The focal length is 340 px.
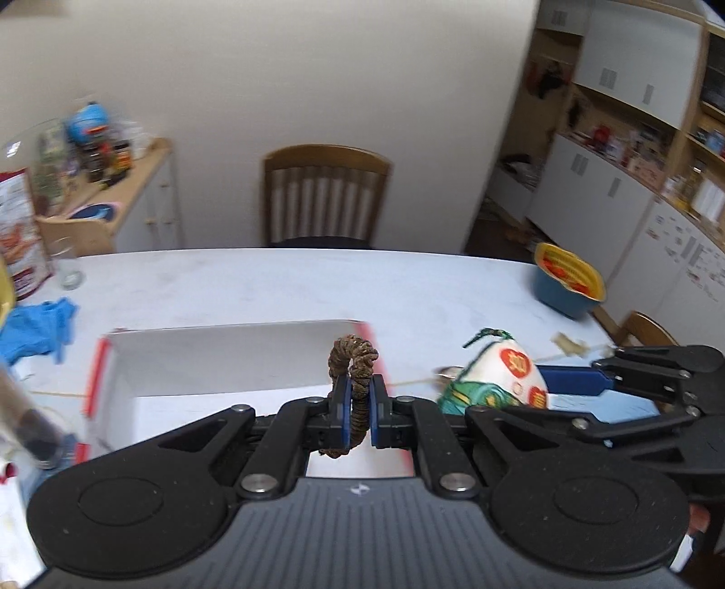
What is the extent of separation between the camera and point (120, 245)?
1.901ft

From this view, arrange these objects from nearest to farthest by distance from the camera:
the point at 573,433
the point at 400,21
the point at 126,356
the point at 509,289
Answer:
the point at 573,433 < the point at 126,356 < the point at 509,289 < the point at 400,21

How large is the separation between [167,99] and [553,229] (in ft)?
8.510

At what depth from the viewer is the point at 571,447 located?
0.064 m

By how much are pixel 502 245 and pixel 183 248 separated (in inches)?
89.46

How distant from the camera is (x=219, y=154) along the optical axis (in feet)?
3.378

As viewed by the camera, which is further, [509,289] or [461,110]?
[461,110]

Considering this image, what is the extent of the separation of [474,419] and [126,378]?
1.245ft

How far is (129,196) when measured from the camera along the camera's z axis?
648mm

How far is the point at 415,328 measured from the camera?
0.521 meters

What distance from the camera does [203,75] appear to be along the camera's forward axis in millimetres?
823

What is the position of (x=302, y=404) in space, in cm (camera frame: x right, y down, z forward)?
(-1.8, 3.3, 10.3)

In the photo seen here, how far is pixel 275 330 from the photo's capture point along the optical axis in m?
0.335

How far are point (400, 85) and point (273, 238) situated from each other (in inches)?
28.88

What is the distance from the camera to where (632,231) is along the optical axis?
5.256 feet

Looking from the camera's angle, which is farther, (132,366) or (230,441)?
(132,366)

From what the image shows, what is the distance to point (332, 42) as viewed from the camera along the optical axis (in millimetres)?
864

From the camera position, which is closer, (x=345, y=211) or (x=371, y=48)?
(x=371, y=48)

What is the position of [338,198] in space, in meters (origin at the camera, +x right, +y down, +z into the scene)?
(-0.077, -0.386, 1.232)

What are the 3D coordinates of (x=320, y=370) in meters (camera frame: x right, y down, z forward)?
(-0.045, 0.081, 0.390)

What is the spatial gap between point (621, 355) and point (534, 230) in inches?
109.81

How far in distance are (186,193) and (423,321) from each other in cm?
101.4

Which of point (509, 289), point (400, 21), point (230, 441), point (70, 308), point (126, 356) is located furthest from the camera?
point (400, 21)
